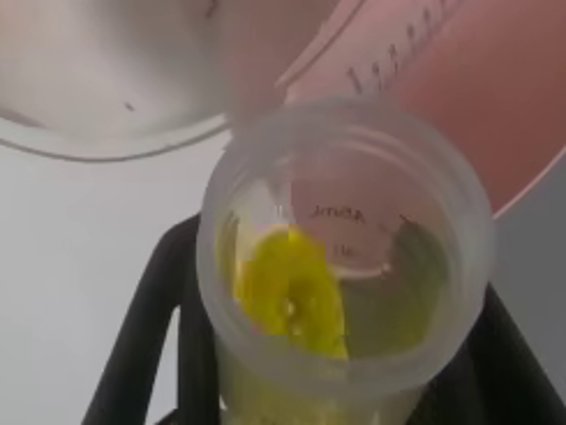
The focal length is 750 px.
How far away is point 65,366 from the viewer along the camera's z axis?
29.8 centimetres

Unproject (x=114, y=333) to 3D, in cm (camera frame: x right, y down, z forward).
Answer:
(-7.0, 5.0, 30.5)

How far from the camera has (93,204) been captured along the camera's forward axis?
255 millimetres

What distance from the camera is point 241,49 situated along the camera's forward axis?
0.199m

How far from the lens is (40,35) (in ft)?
0.677

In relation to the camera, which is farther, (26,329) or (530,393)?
(26,329)

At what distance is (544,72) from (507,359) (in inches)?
7.96

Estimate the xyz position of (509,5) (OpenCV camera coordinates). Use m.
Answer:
(0.078, -0.071, 0.270)

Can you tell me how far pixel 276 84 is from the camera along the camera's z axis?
0.177 meters

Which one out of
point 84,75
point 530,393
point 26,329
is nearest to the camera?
point 530,393

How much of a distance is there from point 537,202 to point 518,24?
0.887 feet

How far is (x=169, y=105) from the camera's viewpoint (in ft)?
0.818

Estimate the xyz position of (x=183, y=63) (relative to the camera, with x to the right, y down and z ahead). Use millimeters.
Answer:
(-32, -47, 242)

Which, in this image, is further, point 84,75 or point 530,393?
point 84,75

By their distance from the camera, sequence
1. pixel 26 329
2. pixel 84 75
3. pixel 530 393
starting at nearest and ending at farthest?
pixel 530 393, pixel 84 75, pixel 26 329

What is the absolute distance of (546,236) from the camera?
20.83 inches

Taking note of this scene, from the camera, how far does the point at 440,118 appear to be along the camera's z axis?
28.4cm

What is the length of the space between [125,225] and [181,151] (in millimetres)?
34

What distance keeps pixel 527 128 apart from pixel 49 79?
0.540ft

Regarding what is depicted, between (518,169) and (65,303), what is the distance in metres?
0.172

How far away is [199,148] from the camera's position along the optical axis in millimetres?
270

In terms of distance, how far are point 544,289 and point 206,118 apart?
37.5cm
